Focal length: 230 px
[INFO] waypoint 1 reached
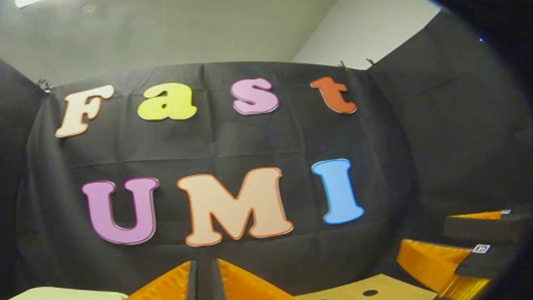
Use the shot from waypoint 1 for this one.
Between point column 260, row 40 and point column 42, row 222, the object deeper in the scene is point column 260, row 40.
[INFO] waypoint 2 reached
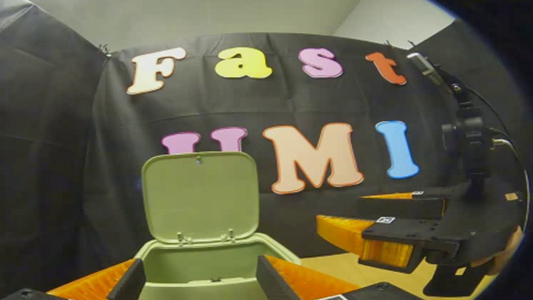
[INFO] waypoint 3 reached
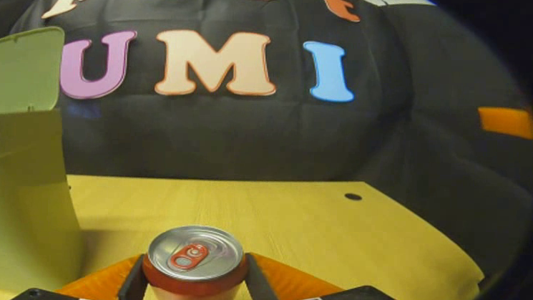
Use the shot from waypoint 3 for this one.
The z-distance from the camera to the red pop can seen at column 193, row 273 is 0.103 m.
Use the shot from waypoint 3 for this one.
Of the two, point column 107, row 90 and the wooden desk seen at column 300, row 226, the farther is point column 107, row 90.
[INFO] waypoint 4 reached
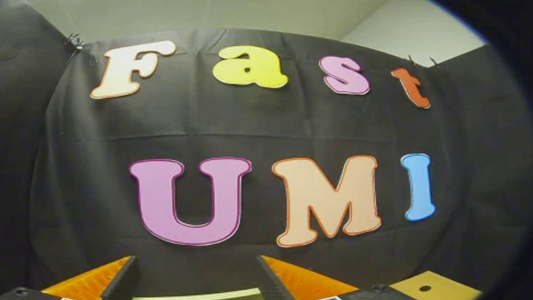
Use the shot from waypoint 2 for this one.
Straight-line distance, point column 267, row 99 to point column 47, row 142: 0.860 m.
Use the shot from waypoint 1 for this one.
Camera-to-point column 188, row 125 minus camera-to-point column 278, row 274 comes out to 0.165 m.
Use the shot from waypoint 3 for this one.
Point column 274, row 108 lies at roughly 0.715 m from the camera.
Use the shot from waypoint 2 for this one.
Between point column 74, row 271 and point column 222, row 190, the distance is 0.740 m.
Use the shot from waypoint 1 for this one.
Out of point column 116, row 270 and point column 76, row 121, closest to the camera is point column 116, row 270.
